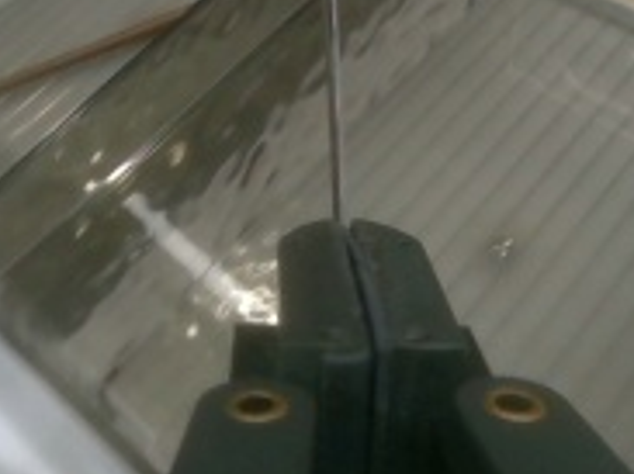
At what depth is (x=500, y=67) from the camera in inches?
11.92

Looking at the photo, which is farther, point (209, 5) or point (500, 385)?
point (209, 5)

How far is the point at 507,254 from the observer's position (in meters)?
0.262

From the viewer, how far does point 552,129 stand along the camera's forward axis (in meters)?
0.286

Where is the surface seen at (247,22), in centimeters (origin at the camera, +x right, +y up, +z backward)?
(-2.3, 7.0, -24.3)

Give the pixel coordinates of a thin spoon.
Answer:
(330,22)

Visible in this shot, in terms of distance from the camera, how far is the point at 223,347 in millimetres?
252

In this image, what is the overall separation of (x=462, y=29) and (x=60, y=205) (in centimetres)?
18.2

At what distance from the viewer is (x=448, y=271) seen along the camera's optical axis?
0.852ft

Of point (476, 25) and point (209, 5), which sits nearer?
point (209, 5)

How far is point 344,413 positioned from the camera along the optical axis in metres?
0.079

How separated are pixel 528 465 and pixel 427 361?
18 mm

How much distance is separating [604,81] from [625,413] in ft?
0.430

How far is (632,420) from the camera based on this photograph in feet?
0.760

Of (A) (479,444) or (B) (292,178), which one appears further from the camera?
(B) (292,178)

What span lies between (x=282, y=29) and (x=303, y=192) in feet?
0.198

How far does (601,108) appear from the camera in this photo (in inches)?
11.38

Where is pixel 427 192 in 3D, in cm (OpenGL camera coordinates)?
(4.0, 1.6, -27.6)
